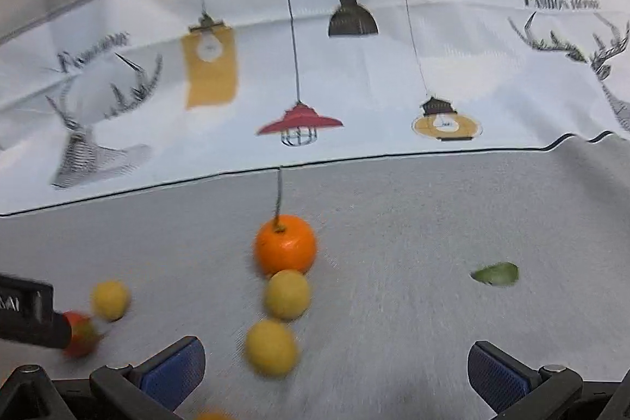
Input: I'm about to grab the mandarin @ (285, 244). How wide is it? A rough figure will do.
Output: About 0.04 m across.
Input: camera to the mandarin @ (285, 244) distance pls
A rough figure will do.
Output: Somewhere near 0.23 m.
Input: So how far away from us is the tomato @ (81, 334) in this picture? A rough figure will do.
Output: The tomato @ (81, 334) sits about 0.21 m away.
